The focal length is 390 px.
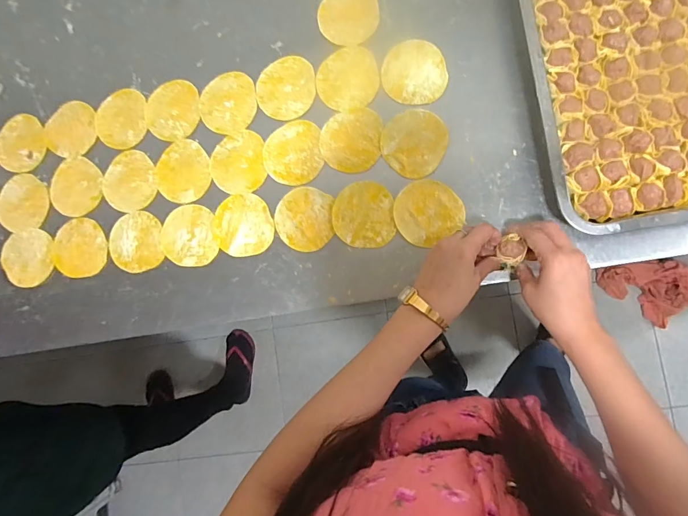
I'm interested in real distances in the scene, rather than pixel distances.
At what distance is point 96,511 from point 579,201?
1.622 m

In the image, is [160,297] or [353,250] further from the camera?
[160,297]

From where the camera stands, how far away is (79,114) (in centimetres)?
58.6

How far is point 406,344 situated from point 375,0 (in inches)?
17.22

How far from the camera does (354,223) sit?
0.487 meters

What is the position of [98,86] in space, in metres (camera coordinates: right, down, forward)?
(-0.341, -0.241, 0.583)

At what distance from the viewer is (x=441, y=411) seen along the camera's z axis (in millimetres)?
359

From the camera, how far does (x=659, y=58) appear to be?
15.31 inches

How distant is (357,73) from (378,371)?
371mm

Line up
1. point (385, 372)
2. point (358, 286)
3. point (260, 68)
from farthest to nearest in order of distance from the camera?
point (260, 68), point (358, 286), point (385, 372)

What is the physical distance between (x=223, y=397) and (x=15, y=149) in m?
0.936

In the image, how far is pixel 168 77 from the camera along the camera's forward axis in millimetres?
568

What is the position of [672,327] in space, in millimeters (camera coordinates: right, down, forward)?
(954, 201, 1026)

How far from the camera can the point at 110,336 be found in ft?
1.816

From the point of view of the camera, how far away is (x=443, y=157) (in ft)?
1.530

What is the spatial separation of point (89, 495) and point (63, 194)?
0.605m

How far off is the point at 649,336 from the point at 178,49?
133.4 centimetres

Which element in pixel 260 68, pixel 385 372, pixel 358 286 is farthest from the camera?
pixel 260 68

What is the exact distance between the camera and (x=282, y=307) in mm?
498

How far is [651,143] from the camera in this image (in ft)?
1.262

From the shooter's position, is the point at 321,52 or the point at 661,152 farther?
the point at 321,52

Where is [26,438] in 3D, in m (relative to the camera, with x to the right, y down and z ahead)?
(-0.554, 0.320, 0.745)
